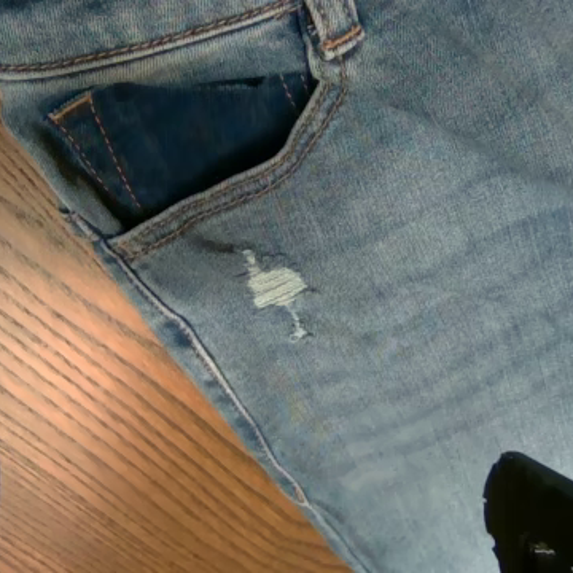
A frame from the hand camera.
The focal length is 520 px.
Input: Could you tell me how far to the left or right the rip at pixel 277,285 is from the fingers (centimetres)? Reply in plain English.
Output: From here, 1.3 cm to the right.
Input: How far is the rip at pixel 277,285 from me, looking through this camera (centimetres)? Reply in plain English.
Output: About 19.6 cm.
